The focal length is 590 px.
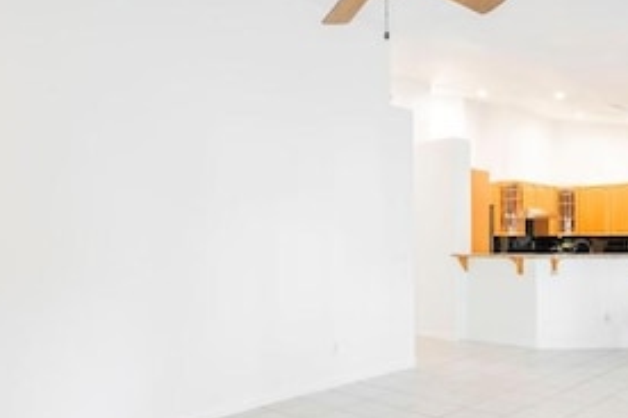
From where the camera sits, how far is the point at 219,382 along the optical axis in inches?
164

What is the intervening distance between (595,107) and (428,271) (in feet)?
10.8

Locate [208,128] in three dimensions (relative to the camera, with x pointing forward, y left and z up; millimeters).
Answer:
(4219, 704, 543)

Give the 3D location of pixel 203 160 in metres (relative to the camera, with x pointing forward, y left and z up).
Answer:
(4.18, 0.73, 0.32)

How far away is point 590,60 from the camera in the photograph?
520cm

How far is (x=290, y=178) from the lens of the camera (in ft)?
15.3

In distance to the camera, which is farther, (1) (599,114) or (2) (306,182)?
(1) (599,114)

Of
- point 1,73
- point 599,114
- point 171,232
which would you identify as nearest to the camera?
point 1,73

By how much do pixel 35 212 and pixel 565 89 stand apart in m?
5.71

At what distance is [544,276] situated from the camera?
629cm

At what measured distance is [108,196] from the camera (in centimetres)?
374

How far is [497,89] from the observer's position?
7357 millimetres

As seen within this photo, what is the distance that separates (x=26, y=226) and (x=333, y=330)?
249 cm

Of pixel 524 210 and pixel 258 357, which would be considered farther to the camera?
pixel 524 210

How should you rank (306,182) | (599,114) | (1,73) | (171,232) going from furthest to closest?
(599,114), (306,182), (171,232), (1,73)

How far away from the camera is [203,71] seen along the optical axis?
4.22 m

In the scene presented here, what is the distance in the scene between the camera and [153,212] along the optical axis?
3.92 meters

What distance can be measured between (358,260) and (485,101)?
474 cm

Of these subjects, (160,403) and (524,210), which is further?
(524,210)

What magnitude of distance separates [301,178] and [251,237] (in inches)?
26.6

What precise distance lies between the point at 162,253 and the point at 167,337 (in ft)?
1.82

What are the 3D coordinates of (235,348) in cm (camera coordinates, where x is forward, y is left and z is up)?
(428, 54, -102)

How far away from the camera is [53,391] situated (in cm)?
348
